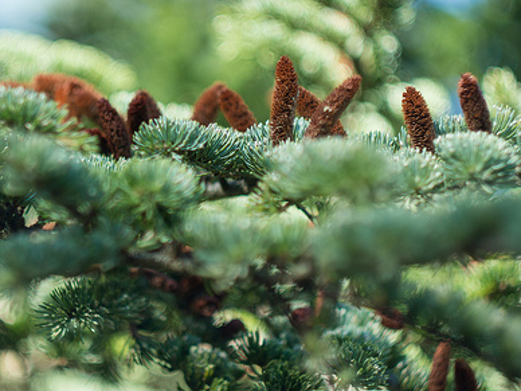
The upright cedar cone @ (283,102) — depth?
0.461m

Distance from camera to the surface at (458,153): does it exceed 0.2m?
Yep

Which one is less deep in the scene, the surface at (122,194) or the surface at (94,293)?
The surface at (122,194)

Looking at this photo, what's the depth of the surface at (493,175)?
0.400m

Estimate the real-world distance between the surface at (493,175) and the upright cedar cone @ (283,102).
0.117m

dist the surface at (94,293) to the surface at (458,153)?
0.209m

